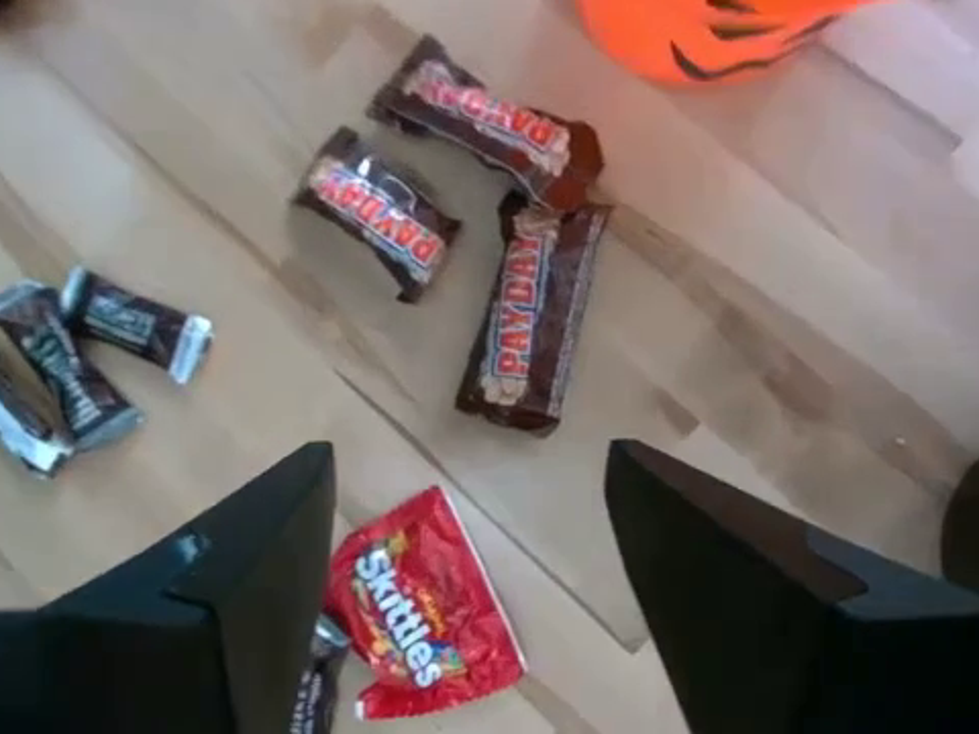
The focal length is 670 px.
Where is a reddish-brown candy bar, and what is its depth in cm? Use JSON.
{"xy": [521, 357], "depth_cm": 25.9}
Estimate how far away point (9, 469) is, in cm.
31.3
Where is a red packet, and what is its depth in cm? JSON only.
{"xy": [413, 600], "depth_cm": 26.7}
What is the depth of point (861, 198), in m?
0.26
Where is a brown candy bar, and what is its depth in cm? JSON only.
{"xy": [435, 100], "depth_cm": 26.2}
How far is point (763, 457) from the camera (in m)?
0.26
